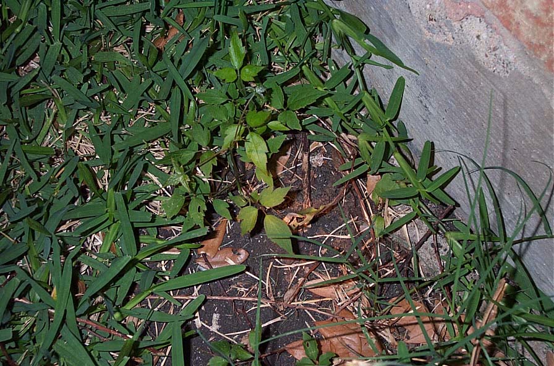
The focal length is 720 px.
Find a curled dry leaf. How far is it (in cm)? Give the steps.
Position in the image: (338, 339)
Endpoints: (285, 347), (376, 339)
Size in the image = sqrt((376 - 285)^2 + (347 - 339)^2) = 91 px
True size: about 7.9 cm
Distance = focal length * true size / size in the image = 720 * 7.9 / 91 = 62.5 cm
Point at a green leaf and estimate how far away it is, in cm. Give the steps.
Position in the image: (106, 277)
Endpoints: (79, 304), (129, 255)
Size in the image = sqrt((129 - 79)^2 + (304 - 255)^2) = 70 px
True size: about 6.0 cm
Distance = focal length * true size / size in the image = 720 * 6.0 / 70 = 61.7 cm
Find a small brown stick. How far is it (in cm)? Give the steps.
Position in the image: (252, 300)
Endpoints: (148, 297), (343, 317)
Size in the image = sqrt((343 - 148)^2 + (317 - 297)^2) = 196 px
True size: about 17.3 cm
Distance = focal length * true size / size in the image = 720 * 17.3 / 196 = 63.6 cm
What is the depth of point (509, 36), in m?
0.51
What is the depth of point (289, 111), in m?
0.65
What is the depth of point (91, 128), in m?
0.69
